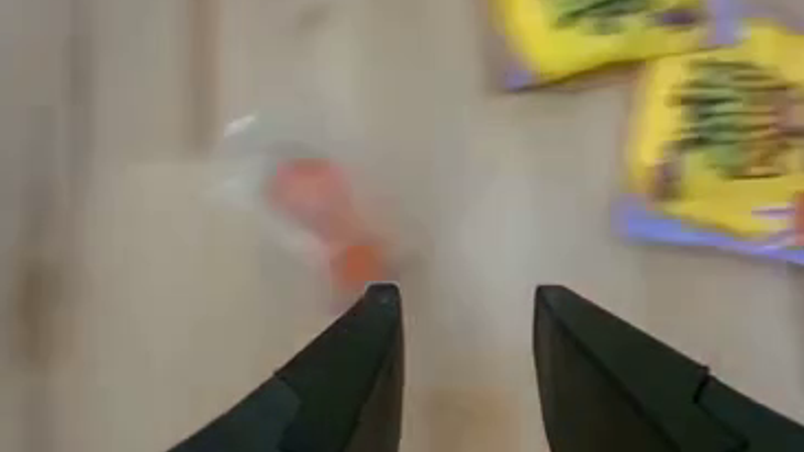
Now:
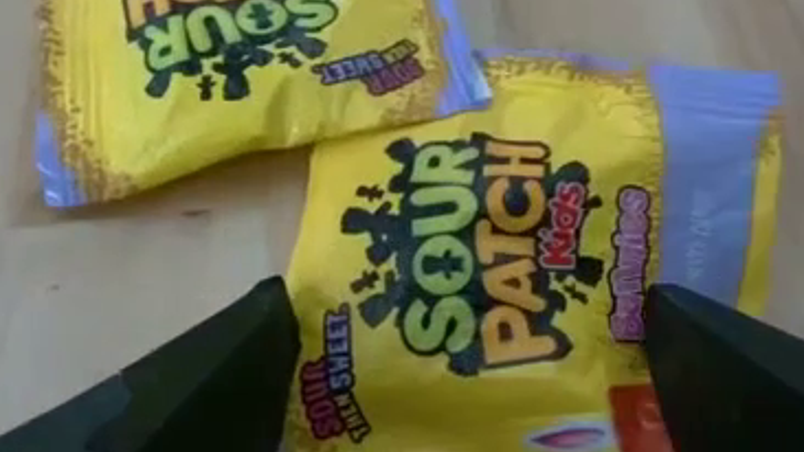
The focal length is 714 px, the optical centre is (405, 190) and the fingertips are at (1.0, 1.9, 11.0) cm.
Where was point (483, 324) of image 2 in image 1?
[742, 157]
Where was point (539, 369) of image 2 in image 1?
[767, 179]
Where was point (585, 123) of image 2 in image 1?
[796, 58]
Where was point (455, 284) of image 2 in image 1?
[727, 137]
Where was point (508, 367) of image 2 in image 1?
[752, 177]
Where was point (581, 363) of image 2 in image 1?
[789, 178]
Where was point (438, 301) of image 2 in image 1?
[717, 144]
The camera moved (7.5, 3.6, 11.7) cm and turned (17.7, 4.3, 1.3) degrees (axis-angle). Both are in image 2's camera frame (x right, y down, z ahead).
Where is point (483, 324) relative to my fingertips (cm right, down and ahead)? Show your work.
Match in image 1: (742, 157)
Lens distortion: small
With the camera's turn undone = (742, 157) rotated by (-17.7, -4.3, -1.3) degrees = (690, 372)
Disparity in x = 690 − 483 = 207 px
Pixels from centre = 690 − 405 = 285 px
Depth = (focal length × move right − pixels from centre × move ahead) ÷ disparity = (714 × 7.5 − 285 × 11.7) ÷ 207 = (5355 − 3334.5) ÷ 207 = 2020.5 ÷ 207 = 9.8 cm
Right of the camera = (x − centre x) × depth ÷ focal length = (483 − 405) × 9.8 ÷ 714 = 1.1 cm
Down from the camera = (y − centre y) × depth ÷ focal length = (324 − 190) × 9.8 ÷ 714 = 1.8 cm
From the fingertips = (right, down, depth) − fingertips = (1.1, 1.8, 9.8) − (1.0, 1.9, 11.0) = (0.1, -0.1, -1.2) cm
Between the fingers? yes
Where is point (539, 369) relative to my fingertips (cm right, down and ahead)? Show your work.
Match in image 1: (767, 179)
Lens distortion: small
With the camera's turn undone = (767, 179) rotated by (-17.7, -4.3, -1.3) degrees = (717, 394)
Disparity in x = 717 − 539 = 178 px
Pixels from centre = 717 − 405 = 312 px
Depth = (focal length × move right − pixels from centre × move ahead) ÷ disparity = (714 × 7.5 − 312 × 11.7) ÷ 178 = (5355 − 3650.4) ÷ 178 = 1704.6 ÷ 178 = 9.6 cm
Right of the camera = (x − centre x) × depth ÷ focal length = (539 − 405) × 9.6 ÷ 714 = 1.8 cm
Down from the camera = (y − centre y) × depth ÷ focal length = (369 − 190) × 9.6 ÷ 714 = 2.4 cm
From the fingertips = (right, down, depth) − fingertips = (1.8, 2.4, 9.6) − (1.0, 1.9, 11.0) = (0.8, 0.5, -1.4) cm
Between the fingers? yes
